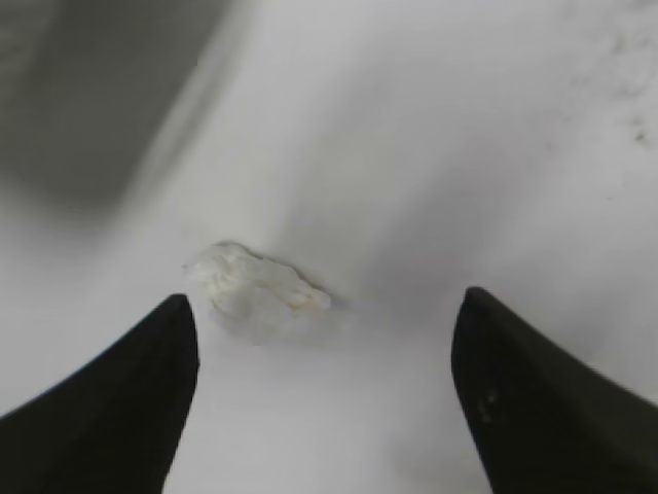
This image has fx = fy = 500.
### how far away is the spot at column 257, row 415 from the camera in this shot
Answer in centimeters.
23.8 centimeters

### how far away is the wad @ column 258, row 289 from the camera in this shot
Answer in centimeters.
21.8 centimeters

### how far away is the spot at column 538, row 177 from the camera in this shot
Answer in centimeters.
19.2 centimeters

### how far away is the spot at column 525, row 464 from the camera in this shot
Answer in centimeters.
8.5 centimeters

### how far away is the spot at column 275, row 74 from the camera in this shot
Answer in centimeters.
18.9 centimeters

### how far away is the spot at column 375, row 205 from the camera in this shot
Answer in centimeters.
20.2 centimeters

